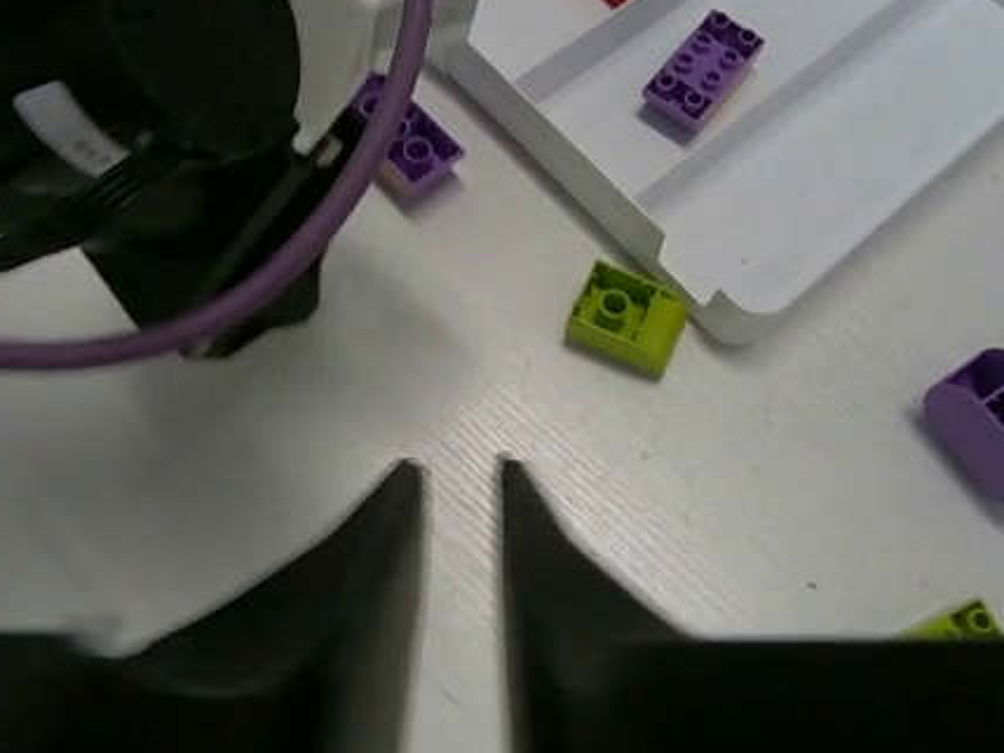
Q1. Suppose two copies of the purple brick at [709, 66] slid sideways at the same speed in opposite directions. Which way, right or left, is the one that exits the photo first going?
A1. right

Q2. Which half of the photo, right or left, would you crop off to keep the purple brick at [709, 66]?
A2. left

